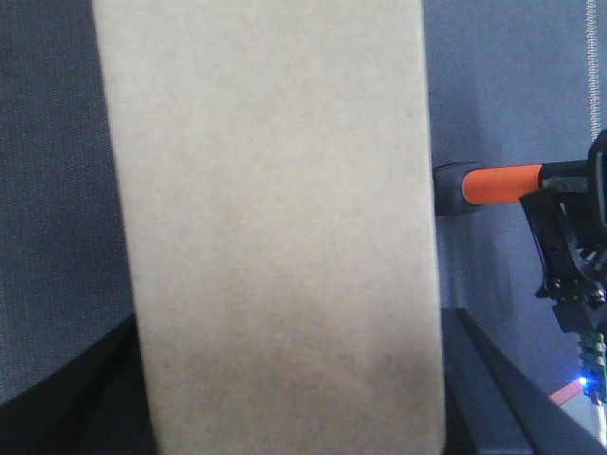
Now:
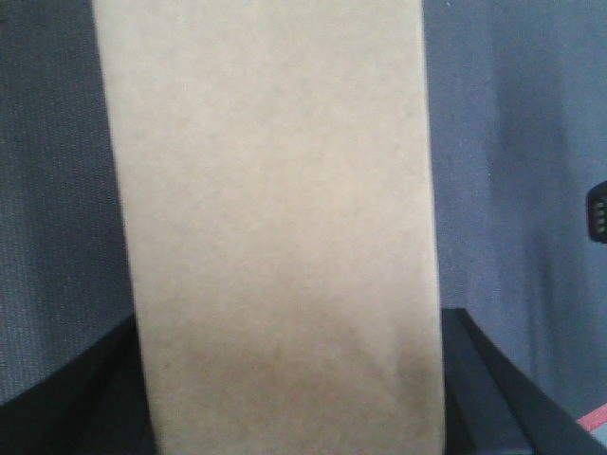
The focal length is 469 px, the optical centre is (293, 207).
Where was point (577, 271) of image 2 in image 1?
[511, 275]
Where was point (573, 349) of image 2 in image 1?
[508, 349]
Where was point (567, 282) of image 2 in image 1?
[503, 285]
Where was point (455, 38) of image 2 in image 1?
hidden
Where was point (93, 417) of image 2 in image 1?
on the gripper
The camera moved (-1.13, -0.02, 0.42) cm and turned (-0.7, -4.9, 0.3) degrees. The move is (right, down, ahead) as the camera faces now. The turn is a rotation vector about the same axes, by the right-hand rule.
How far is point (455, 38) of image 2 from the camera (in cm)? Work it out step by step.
Match in image 1: hidden, so can't triangulate
Depth: about 36.6 cm
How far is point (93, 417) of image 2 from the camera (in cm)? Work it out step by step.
Match in image 1: it moves with the camera, so can't triangulate
Depth: about 7.2 cm
